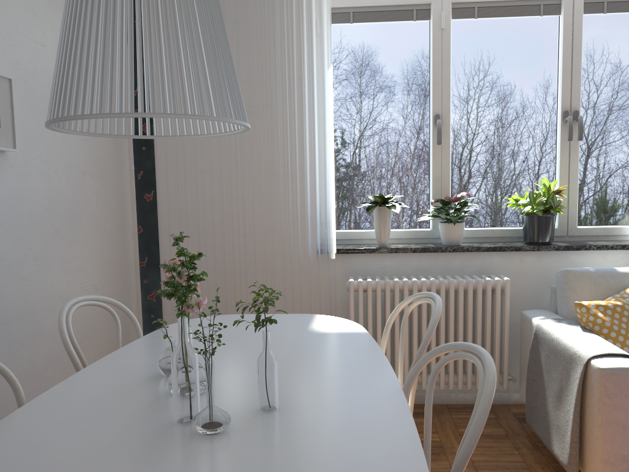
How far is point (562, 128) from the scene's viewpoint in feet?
10.7

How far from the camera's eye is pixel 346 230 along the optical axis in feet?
11.1

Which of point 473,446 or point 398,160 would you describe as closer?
point 473,446

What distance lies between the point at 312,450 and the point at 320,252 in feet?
6.82

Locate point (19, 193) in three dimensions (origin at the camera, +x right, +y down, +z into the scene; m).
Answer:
(-1.15, -0.20, 2.12)

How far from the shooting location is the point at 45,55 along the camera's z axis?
7.62ft

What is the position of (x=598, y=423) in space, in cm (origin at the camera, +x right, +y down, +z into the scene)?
(108, 67, 207)

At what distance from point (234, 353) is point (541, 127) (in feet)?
8.20

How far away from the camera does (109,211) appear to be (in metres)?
2.92

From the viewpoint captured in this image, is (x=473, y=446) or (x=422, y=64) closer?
(x=473, y=446)

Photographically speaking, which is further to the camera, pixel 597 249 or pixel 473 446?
pixel 597 249

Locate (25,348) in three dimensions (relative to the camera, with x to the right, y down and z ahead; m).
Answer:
(-1.14, 0.41, 2.15)

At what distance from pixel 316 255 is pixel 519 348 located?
131cm

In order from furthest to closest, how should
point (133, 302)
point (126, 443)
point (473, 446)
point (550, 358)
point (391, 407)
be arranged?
point (133, 302) > point (550, 358) > point (391, 407) > point (126, 443) > point (473, 446)

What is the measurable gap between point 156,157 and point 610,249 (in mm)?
2617

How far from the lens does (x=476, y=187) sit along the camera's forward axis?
3.35 meters

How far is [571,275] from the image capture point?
2806 millimetres

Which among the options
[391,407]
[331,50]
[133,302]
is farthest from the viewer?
[133,302]

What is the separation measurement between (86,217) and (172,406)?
1.67 m

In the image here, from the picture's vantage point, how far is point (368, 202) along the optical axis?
10.5ft

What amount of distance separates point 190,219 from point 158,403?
75.9 inches

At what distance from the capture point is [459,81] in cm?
329

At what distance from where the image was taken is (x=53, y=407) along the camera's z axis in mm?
1297
